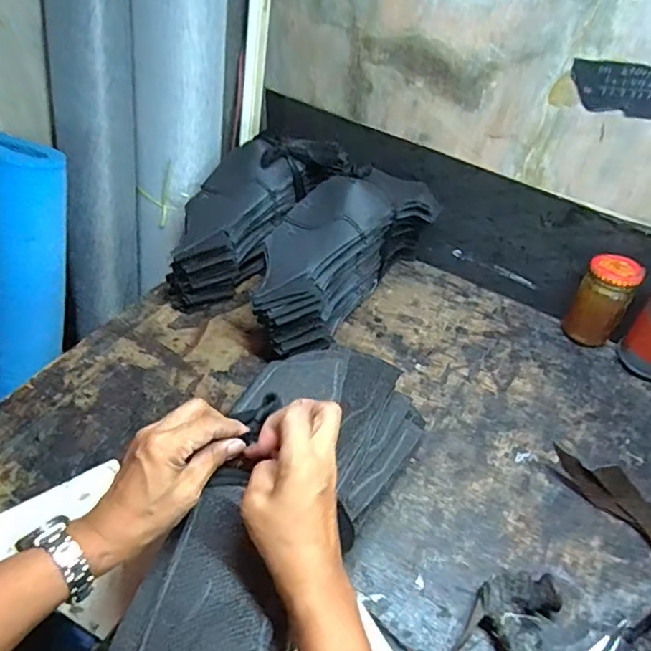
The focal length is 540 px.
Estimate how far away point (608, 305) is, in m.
0.66
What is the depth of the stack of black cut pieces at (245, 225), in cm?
75.4
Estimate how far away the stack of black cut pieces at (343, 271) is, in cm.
71.3
